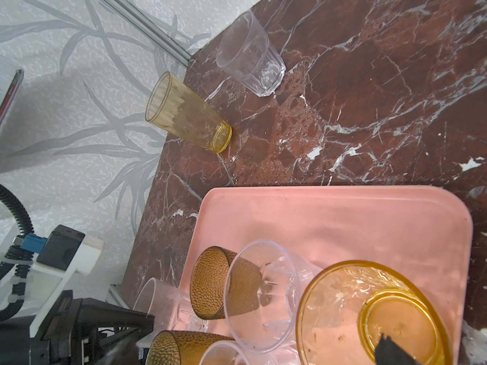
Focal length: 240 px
Q1. lateral offset of the pink tray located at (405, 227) from the gripper fingers, in cm? Round it.
A1. I'd say 14 cm right.

Q2. Please report the distance between the lens and the pink tray. Measure in cm. Round it.
A2. The depth is 22 cm.

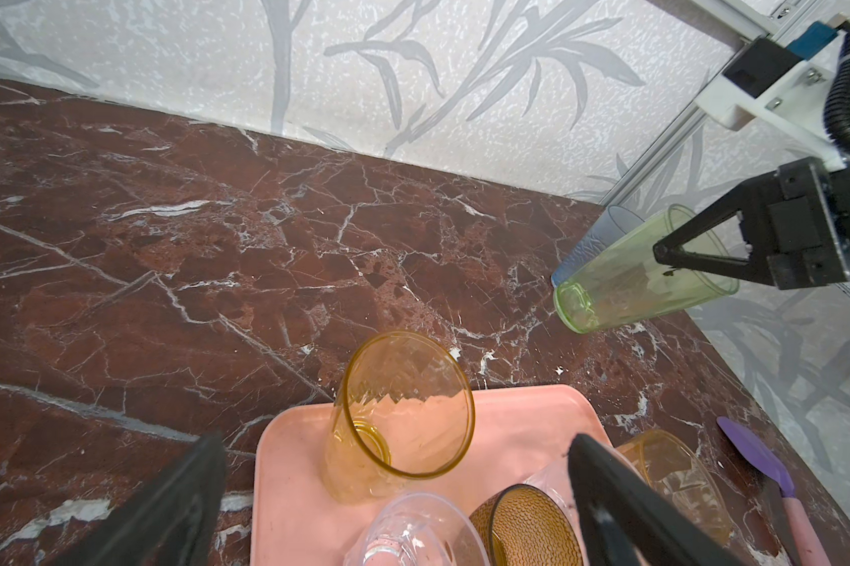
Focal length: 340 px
Q3. lateral offset of the pink tray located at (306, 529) from the gripper fingers, in cm? Round it.
A3. I'd say 7 cm left.

Q4. Please report the distance between the lens and the pink tray. Measure in cm. Round it.
A4. The depth is 26 cm.

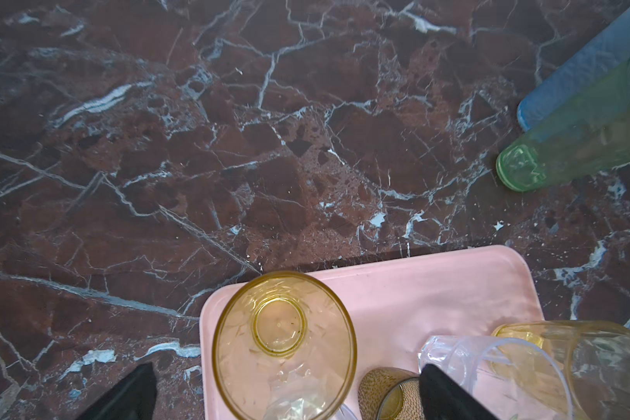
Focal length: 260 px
Q5. lateral offset of the pink tray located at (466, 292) from the gripper fingers, in cm? Round it.
A5. I'd say 21 cm right.

Q6. Please report the distance between the lens and the pink tray. Measure in cm. Round it.
A6. The depth is 31 cm.

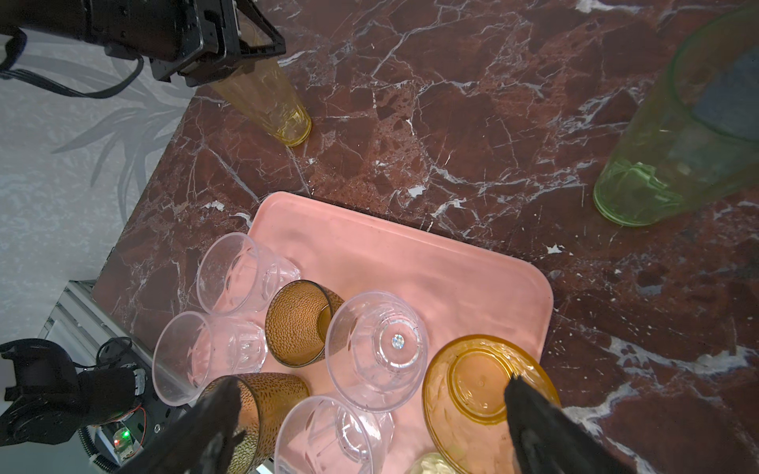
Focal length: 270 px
Q7. lateral offset of the pink tray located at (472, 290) from the gripper fingers, in cm? Round it.
A7. I'd say 11 cm right.

Q8. Please report the distance between the lens and the pink tray. Measure in cm. Round it.
A8. The depth is 28 cm.

